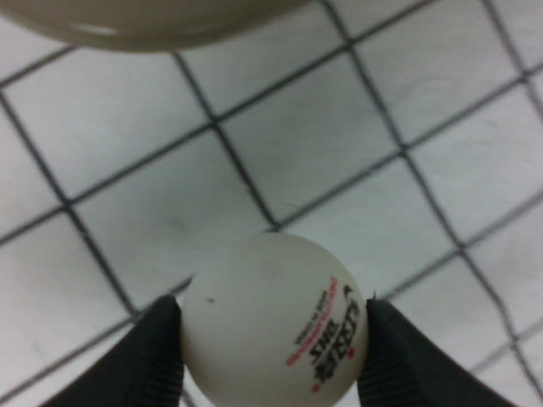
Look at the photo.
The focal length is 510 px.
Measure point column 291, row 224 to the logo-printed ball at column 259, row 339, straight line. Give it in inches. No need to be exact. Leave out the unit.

3

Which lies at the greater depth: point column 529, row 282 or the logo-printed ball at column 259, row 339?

point column 529, row 282

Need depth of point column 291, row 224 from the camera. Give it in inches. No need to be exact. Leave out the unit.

6

